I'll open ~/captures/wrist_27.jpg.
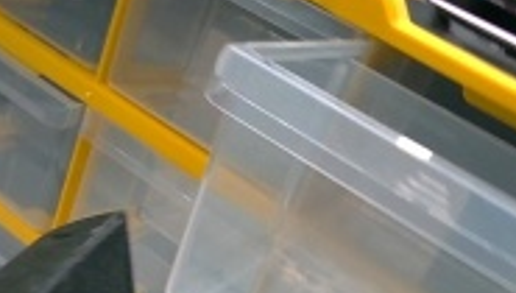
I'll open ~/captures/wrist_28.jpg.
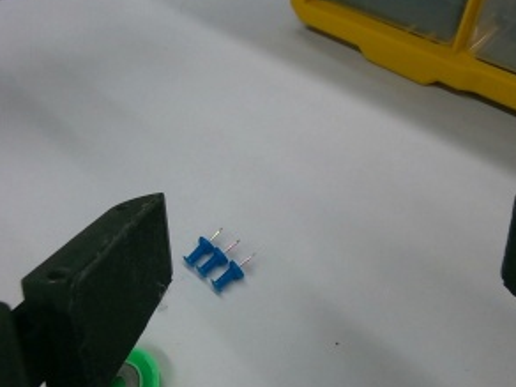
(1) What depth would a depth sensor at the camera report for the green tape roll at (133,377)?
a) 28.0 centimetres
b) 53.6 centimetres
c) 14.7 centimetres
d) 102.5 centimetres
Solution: c)
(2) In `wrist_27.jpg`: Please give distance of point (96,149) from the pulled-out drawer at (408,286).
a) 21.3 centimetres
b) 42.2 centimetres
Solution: a)
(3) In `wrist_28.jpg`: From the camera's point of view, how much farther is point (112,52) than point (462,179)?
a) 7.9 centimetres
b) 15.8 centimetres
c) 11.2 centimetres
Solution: c)
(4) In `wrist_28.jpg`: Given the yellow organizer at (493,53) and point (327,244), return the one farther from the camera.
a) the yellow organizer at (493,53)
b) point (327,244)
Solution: a)
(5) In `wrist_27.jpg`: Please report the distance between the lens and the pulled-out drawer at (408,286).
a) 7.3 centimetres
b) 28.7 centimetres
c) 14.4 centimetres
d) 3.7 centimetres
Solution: c)
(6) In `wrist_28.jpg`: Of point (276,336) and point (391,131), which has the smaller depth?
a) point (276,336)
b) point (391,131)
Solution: a)
